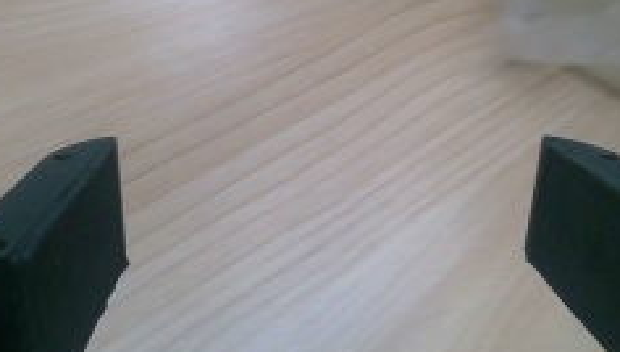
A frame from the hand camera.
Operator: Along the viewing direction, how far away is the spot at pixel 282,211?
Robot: about 0.192 m
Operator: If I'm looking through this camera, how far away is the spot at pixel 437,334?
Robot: about 0.175 m
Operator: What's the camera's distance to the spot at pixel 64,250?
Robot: about 0.075 m
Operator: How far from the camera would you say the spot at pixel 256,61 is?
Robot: about 0.232 m
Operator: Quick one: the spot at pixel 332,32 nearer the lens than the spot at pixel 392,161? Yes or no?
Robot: no
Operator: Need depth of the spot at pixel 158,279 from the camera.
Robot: about 0.172 m
